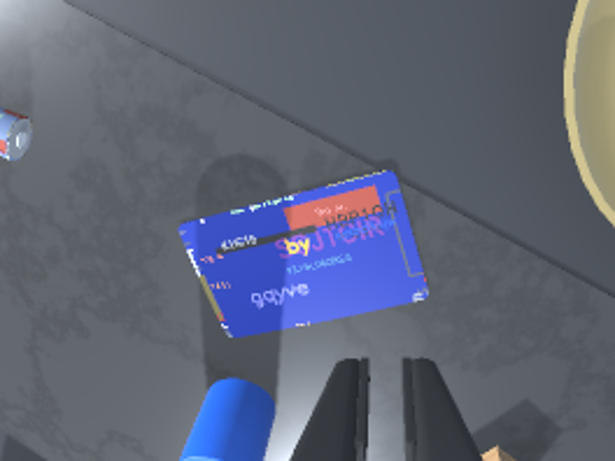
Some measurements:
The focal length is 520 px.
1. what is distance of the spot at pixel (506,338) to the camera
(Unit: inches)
7.9 in.
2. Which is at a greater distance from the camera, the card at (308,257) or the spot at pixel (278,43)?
The card at (308,257).
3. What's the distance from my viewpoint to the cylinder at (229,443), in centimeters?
19.2 cm.
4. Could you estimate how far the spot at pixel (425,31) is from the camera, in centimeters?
15.7 cm.
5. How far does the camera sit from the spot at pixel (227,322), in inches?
8.4 in.
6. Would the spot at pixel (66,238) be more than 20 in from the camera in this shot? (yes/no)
No.
